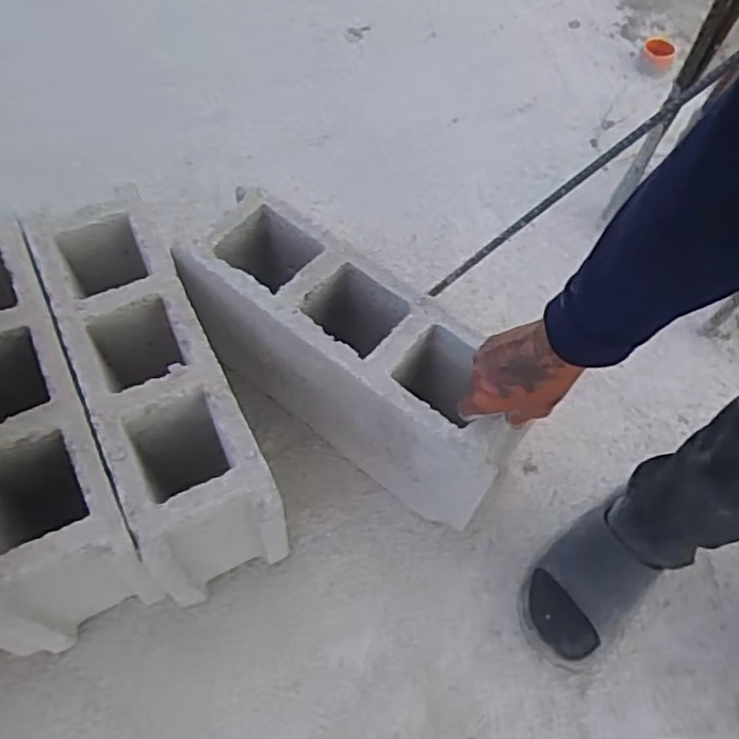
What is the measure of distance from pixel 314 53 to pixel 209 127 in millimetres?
240

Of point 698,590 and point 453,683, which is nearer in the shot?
point 453,683

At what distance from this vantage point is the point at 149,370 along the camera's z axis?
0.68m

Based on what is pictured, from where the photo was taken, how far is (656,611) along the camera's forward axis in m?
0.71

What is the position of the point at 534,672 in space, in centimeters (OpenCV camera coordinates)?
(17.0, 31.3, 67.2)

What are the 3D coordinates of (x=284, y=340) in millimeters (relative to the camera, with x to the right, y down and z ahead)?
(-83, -29, 638)

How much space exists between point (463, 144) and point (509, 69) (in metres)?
0.20

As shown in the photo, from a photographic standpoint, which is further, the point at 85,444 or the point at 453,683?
the point at 453,683

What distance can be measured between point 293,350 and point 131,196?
241mm

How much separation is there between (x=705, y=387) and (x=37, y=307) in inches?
31.00

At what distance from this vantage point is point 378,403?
1.994 ft

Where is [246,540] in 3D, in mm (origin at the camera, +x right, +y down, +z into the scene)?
(-131, 183, 695)

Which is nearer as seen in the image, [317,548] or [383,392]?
[383,392]

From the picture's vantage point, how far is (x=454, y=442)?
22.78 inches

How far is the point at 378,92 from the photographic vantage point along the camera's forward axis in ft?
3.49

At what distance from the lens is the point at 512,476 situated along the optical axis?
0.77 meters

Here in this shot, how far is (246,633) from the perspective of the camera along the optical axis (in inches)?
26.17

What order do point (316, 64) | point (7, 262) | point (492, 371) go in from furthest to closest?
point (316, 64)
point (7, 262)
point (492, 371)

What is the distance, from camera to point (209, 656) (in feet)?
2.14

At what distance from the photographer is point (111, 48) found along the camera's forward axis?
1071 millimetres

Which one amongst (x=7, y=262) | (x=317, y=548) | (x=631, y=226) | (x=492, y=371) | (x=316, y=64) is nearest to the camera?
(x=631, y=226)

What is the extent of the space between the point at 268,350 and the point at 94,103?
0.61 m

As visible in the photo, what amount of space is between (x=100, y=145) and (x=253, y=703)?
814mm
